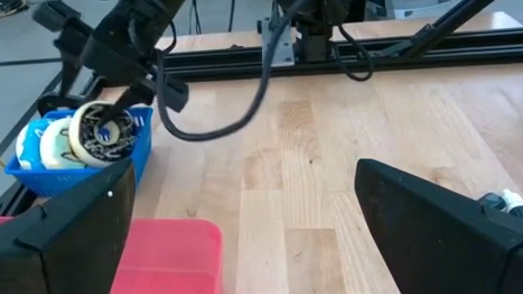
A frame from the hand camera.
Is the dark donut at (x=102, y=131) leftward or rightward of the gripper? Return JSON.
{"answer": "left"}

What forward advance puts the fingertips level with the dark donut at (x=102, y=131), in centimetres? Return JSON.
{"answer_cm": 29.6}

